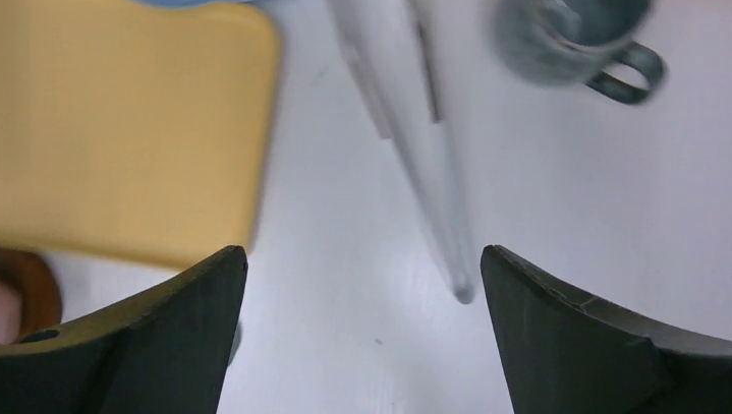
1. From the viewpoint of this shot, is the spot at pixel (180, 77) under 20 cm away?
no
2. From the viewpoint of this shot, is the spot at pixel (412, 333) under 80 cm away?
yes
3. From the viewpoint of this shot, is the spot at pixel (20, 208) under 20 cm away?
no
4. From the viewpoint of this shot, is the spot at pixel (126, 60) under 69 cm away?
yes
